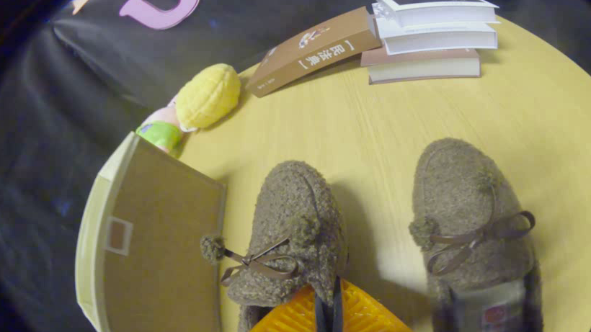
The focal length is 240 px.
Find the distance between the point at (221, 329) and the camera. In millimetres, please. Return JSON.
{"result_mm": 239}
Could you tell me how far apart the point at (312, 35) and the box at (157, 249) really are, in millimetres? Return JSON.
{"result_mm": 480}
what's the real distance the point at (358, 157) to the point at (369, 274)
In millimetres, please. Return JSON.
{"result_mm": 154}
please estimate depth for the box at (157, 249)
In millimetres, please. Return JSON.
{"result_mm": 226}
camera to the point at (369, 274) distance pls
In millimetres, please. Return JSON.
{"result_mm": 196}
